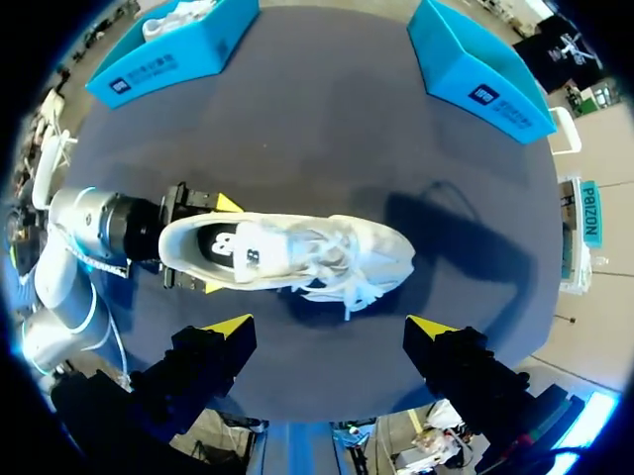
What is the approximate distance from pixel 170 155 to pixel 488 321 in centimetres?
68.0

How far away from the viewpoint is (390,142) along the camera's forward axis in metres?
0.294

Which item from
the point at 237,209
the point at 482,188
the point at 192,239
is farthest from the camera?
the point at 482,188

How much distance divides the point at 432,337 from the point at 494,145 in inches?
19.30

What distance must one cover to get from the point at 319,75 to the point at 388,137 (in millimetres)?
169

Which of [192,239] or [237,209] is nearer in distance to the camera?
[192,239]

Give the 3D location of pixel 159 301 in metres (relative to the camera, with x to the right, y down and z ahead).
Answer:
(-0.281, 0.096, 0.247)

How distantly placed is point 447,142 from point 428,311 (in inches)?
11.95

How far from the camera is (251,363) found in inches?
10.52

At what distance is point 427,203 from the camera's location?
11.88 inches

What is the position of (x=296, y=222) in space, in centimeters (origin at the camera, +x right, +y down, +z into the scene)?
(-3.2, -1.9, 18.9)

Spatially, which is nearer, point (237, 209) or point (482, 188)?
point (237, 209)

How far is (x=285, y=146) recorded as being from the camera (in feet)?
0.900

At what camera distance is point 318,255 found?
18.8 centimetres

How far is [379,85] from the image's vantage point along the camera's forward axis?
292 millimetres

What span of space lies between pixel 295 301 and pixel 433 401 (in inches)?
14.63

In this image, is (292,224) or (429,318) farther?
(429,318)

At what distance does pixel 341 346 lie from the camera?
285 mm

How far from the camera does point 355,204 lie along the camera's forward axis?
0.287 metres

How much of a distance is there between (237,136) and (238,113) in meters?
0.046

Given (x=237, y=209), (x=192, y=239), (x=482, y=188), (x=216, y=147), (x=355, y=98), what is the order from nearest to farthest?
(x=192, y=239)
(x=237, y=209)
(x=216, y=147)
(x=355, y=98)
(x=482, y=188)

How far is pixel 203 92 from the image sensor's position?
0.828 feet

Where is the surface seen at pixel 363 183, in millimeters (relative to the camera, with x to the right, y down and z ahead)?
(46, -86, 288)
